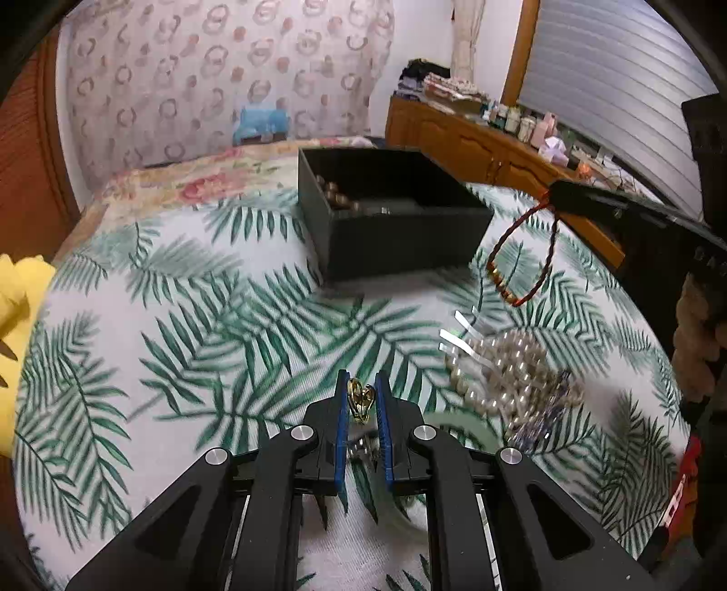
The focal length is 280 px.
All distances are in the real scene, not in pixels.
Euclidean distance the spot at (263,347) to the spot at (483,279) ... 18.0 centimetres.
the spot at (163,375) distance to camera ... 13.1 centimetres.
camera depth of the spot at (172,272) ... 18.1 centimetres.
